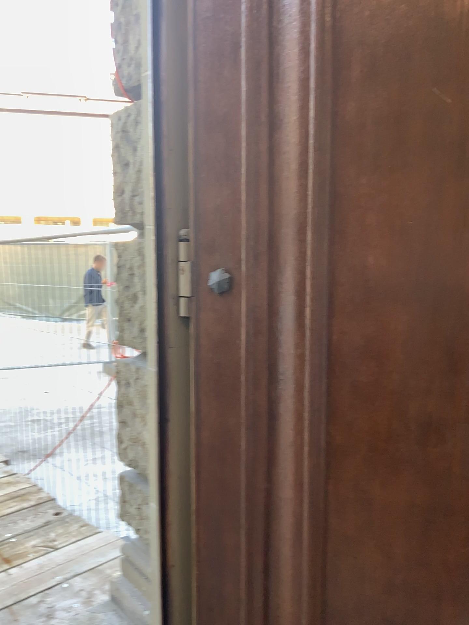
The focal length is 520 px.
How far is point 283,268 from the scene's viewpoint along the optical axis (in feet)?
4.06

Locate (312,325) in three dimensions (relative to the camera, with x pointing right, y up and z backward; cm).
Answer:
(18, -4, -120)

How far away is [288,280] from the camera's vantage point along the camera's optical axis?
1.22m

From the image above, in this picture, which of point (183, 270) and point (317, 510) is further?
point (183, 270)

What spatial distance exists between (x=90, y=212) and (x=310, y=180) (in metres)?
2.08

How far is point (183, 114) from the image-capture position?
1.32 meters

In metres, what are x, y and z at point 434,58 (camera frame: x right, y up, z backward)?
(0.41, 0.51, -1.07)

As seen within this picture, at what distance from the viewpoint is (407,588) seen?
1.19m

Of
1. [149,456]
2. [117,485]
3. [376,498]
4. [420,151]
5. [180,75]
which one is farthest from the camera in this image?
[117,485]

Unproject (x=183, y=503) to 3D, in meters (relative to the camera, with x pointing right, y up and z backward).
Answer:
(-0.14, -0.54, -1.43)

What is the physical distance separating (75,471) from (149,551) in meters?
2.77

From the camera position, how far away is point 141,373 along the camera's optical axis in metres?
2.05

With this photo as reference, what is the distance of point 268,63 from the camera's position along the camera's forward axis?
1.21m

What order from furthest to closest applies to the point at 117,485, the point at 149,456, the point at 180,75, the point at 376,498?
1. the point at 117,485
2. the point at 149,456
3. the point at 180,75
4. the point at 376,498

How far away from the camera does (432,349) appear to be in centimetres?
113

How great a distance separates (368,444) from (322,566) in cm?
34

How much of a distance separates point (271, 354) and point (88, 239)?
190 centimetres

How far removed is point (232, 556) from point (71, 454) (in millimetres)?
3679

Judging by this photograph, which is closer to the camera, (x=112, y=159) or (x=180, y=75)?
(x=180, y=75)

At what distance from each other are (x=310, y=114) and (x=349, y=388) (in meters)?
0.62

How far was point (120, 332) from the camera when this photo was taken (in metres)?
2.15

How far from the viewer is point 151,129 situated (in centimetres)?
137

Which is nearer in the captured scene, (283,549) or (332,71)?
(332,71)
